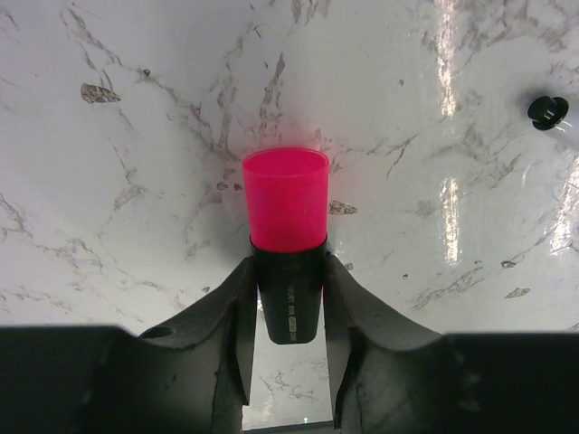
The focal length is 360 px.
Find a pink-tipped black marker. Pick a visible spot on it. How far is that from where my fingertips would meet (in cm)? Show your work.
Where the fingertips would meet: at (290, 262), depth ≈ 14.9 cm
Pink-tipped black marker: at (286, 178), depth ≈ 10.2 cm
Ahead = object depth - fingertip depth = 10.2 - 14.9 = -4.7 cm
Right of the fingertips ≈ -0.1 cm
Down from the fingertips ≈ -3.0 cm
Total distance = √(ahead² + right² + down²) = √((-4.7)² + (-0.1)² + (-3.0)²) = 5.6 cm
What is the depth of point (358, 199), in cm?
12.8
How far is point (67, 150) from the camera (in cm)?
11.3
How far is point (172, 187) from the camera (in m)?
0.124
